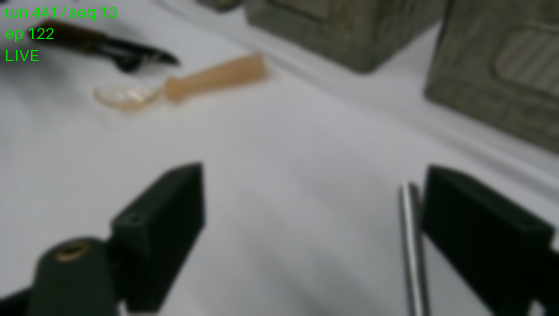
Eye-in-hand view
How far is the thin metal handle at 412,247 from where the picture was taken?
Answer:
It's 13.8 cm away.
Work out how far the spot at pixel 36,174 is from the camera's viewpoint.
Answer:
Somewhere near 20.0 cm.
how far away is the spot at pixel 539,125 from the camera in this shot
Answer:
It's about 15.7 cm away.
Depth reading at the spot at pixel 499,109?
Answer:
About 16.7 cm.
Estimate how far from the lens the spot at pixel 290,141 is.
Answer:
I'd estimate 19.1 cm.
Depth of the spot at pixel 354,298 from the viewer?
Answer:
The spot at pixel 354,298 sits about 12.8 cm away.
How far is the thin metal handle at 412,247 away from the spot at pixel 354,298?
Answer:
Looks like 3.7 cm.
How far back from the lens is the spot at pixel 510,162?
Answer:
That's 16.0 cm.
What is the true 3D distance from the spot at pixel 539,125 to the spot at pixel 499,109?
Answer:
Approximately 2.0 cm.
